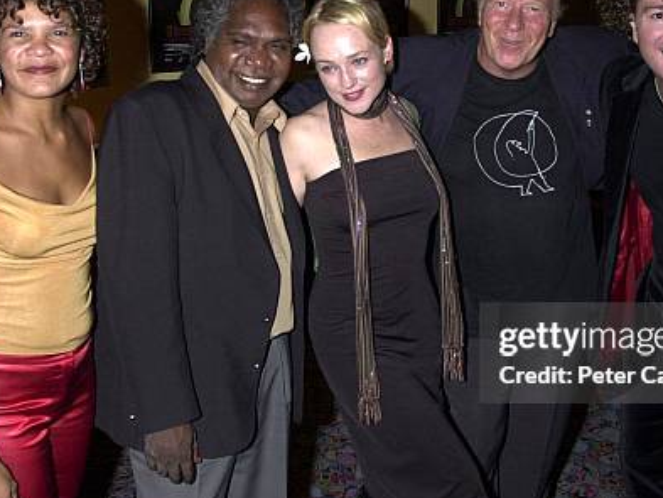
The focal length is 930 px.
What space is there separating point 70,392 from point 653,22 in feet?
4.92

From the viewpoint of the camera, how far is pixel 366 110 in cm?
207

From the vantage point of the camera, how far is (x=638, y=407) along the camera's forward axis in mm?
2402

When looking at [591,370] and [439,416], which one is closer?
[439,416]

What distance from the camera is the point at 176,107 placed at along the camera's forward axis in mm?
1779

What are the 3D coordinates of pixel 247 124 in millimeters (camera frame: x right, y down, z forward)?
(-172, -256, 1925)

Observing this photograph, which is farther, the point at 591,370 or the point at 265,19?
the point at 591,370

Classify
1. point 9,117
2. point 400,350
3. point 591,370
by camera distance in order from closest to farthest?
point 9,117 < point 400,350 < point 591,370

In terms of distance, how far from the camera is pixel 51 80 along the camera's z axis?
1.83m

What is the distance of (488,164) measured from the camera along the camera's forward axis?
2302mm

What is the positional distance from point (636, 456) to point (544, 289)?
53cm

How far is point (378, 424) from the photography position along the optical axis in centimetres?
217

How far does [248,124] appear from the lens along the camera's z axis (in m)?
1.93

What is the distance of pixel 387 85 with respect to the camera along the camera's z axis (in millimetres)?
2244

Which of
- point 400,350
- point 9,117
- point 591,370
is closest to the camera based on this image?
point 9,117

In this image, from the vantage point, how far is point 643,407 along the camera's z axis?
2.39 meters

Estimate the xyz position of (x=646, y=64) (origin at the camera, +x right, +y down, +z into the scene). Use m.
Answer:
(0.79, -0.46, 2.30)

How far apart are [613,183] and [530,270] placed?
30cm

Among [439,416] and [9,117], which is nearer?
[9,117]

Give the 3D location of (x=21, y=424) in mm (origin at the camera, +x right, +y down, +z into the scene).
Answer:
(-592, 335, 1831)

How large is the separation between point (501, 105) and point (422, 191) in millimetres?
375

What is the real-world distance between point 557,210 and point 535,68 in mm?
368

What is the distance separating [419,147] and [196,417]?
0.80 meters
